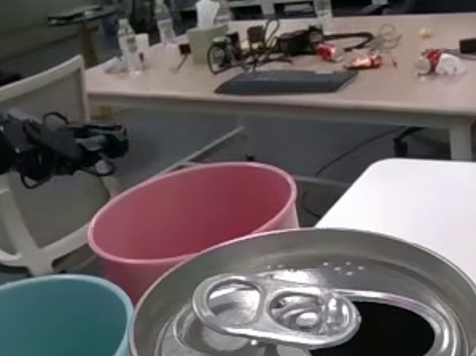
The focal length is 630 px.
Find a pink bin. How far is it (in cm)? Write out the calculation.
Position in the image: (136, 239)
Edge pixels: (101, 259), (285, 175)
Span in pixels = √((285 - 101)² + (259 - 175)²) = 202 px
Physical span ≈ 16.1 cm
Distance = focal length × physical span / span in pixels = 630 × 16.1 / 202 = 50.2 cm
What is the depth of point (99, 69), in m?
2.568
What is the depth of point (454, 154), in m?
1.620
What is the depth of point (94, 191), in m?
2.045
